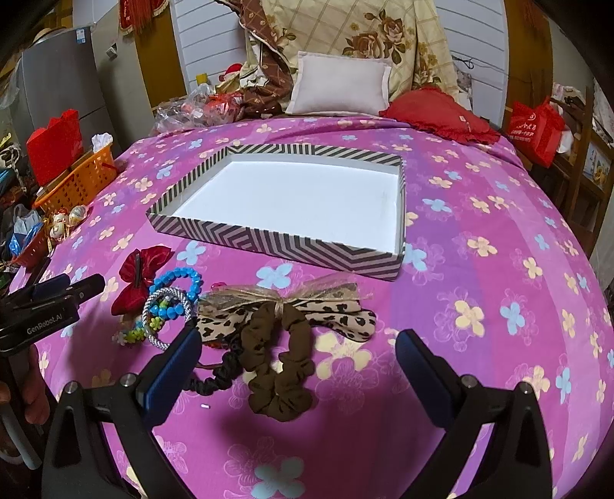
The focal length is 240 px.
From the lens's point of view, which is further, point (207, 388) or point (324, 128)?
point (324, 128)

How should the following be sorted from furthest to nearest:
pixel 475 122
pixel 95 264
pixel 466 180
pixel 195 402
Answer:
pixel 475 122 > pixel 466 180 > pixel 95 264 > pixel 195 402

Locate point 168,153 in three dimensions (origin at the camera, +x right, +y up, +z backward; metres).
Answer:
(-0.388, 0.330, -0.580)

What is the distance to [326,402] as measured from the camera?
0.473 feet

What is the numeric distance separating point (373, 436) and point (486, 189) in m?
0.431

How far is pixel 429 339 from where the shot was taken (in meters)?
0.164

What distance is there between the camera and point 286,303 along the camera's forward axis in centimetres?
17.2

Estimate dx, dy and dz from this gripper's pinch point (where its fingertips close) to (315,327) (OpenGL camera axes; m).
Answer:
(0.015, -0.016, -0.058)

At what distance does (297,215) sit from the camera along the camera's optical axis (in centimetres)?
28.7

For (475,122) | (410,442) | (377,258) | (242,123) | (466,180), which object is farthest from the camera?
(242,123)

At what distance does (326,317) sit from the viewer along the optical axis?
0.552ft

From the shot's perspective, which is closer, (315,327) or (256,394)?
(256,394)

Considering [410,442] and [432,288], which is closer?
[410,442]

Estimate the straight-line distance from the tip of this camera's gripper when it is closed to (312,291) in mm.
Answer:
47

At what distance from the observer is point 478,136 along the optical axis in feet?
1.459

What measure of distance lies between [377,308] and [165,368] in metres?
0.168

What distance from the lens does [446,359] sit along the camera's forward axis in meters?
0.149

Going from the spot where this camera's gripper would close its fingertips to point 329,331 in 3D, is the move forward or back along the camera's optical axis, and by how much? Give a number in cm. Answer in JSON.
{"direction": "forward", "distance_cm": 5.3}

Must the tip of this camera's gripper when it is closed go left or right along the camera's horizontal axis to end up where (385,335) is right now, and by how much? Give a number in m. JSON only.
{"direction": "right", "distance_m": 0.071}

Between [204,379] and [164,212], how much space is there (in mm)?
256

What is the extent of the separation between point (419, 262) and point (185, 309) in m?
0.232

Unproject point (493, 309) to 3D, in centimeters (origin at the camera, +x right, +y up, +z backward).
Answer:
(19.4, -4.6, -16.8)

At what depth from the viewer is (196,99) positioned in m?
0.834

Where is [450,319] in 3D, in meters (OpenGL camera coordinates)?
(0.137, -0.051, -0.172)

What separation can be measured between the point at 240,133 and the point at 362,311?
0.625 meters

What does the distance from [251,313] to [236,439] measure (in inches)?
3.87

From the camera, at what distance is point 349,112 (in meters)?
0.739
